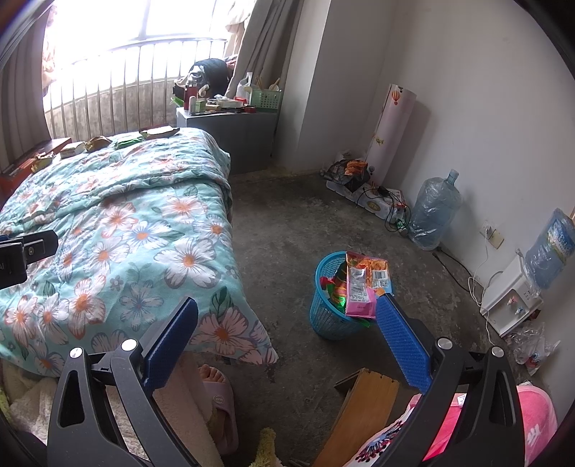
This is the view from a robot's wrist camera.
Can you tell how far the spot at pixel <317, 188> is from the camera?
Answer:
55.6 in.
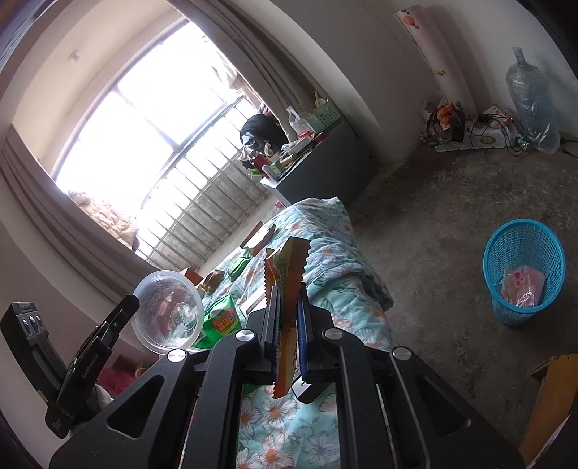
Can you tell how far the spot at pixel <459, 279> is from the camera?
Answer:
22.8 in.
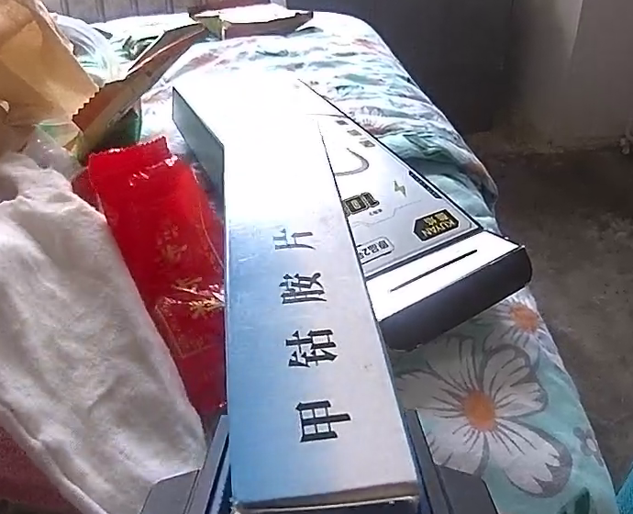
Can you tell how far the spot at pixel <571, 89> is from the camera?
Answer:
50.6 in.
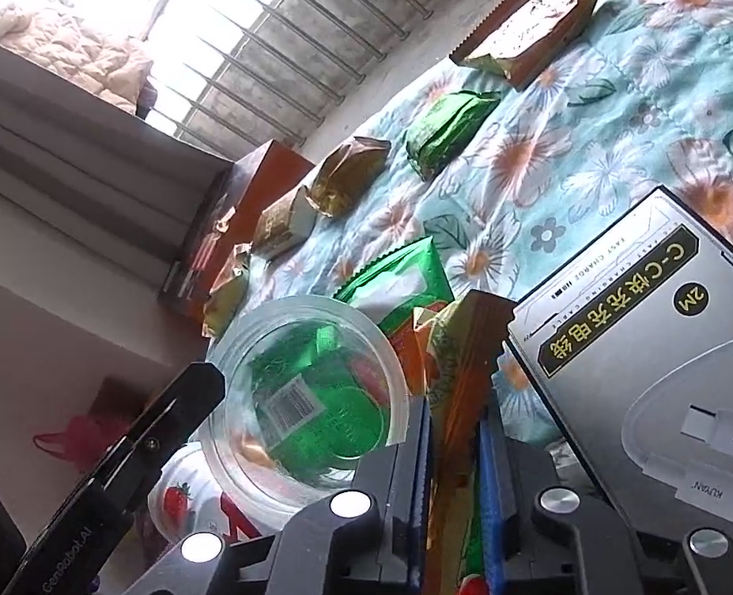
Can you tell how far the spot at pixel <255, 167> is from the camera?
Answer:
42.3 in.
